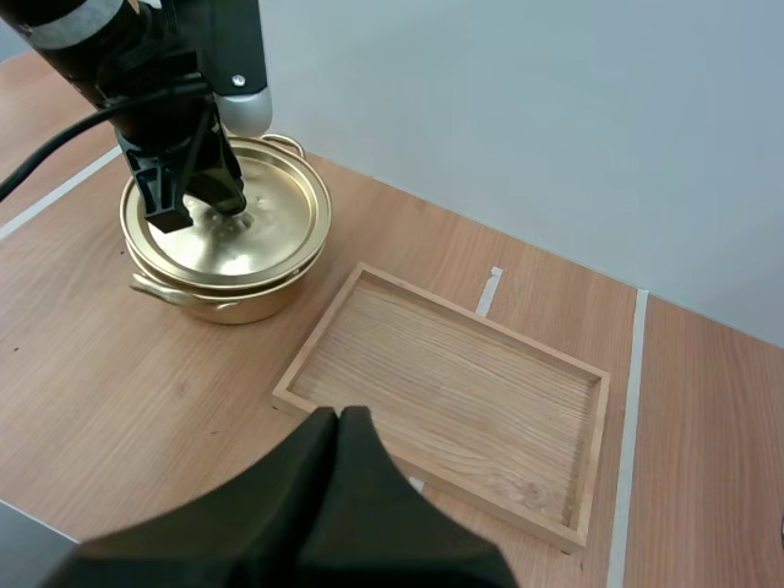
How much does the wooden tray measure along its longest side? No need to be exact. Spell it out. Twenty-six centimetres.
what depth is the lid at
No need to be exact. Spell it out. Thirty-nine centimetres.
